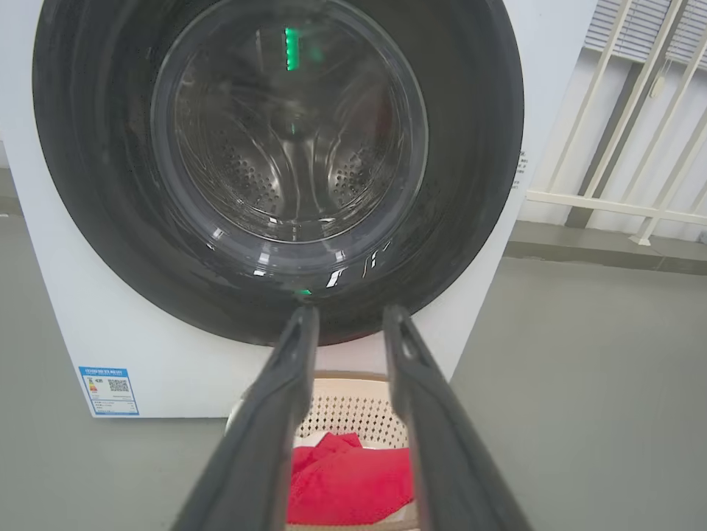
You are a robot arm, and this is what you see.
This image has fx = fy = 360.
(1) Which one is less deep in the scene, the spot at (x=127, y=488) or the spot at (x=417, y=107)?
Solution: the spot at (x=417, y=107)
(2) The door at (x=99, y=185) closer than 6.8in to the lens?
Solution: no
(3) With the spot at (x=65, y=104) as zero, what's the depth of the spot at (x=255, y=304) in inches?
Solution: 5.7in
(4) the spot at (x=213, y=435) further from lens than the spot at (x=650, y=143)
Solution: no
(5) Where along the depth axis is the spot at (x=111, y=429), counting from the camera in inches?
Solution: 21.1in
(6) What's the straight distance from the spot at (x=65, y=104) over to the door at (x=99, y=185) in inches?
Solution: 3.1in
